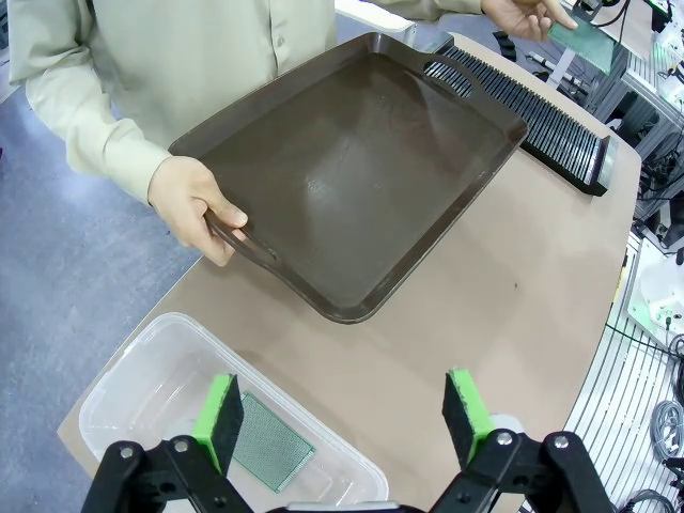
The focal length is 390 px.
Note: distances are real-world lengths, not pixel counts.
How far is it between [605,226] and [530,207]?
183 millimetres

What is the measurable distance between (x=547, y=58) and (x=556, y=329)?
2.620 meters

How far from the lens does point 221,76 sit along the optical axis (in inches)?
18.44

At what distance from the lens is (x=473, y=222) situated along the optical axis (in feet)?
1.982

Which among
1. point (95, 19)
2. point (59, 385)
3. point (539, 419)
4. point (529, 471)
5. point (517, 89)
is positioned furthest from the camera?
point (59, 385)

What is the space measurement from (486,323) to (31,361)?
1.677 metres

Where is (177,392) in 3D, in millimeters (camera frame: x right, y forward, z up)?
(-218, 462, -174)

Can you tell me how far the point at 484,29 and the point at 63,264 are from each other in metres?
2.960

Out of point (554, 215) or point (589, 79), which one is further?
point (589, 79)

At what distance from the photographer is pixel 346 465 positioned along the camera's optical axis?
39.9cm

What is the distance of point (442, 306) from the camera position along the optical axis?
543mm

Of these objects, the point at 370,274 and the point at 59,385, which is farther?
the point at 59,385

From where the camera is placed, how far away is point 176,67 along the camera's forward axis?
42.7cm

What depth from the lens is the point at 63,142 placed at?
5.352 ft

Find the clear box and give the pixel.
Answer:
[118,378]

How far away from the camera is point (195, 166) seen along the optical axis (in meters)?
0.368

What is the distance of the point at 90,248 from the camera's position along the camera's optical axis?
1415 millimetres

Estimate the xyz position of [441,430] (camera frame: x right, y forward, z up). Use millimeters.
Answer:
(133, 471, -224)
